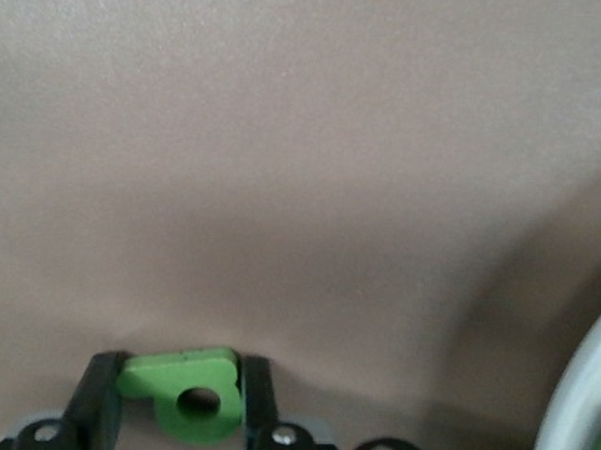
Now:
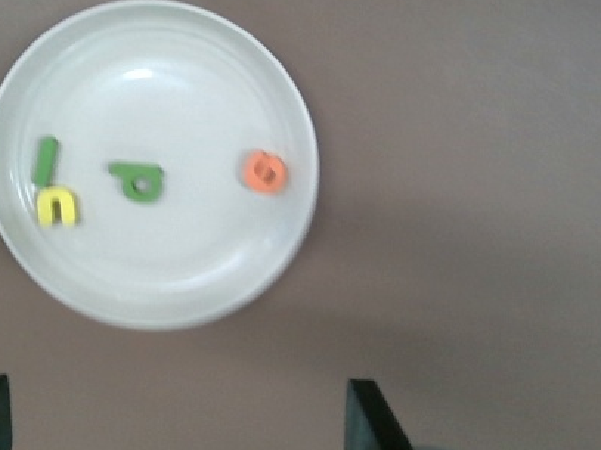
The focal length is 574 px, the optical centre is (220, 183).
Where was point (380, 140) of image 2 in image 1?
out of view
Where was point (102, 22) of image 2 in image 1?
out of view
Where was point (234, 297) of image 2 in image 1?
out of view
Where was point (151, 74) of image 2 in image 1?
out of view
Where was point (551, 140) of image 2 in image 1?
out of view
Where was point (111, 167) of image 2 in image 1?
out of view
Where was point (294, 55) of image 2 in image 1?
out of view
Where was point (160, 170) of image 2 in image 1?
out of view
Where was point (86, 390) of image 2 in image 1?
out of view
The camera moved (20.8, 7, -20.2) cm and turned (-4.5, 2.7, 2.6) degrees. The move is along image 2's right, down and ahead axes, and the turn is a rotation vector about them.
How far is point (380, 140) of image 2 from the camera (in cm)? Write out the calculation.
Match in image 1: out of view, so can't triangulate
Depth ≈ 36.1 cm
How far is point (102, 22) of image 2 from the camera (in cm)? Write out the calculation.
Match in image 1: out of view, so can't triangulate
Depth ≈ 33.0 cm
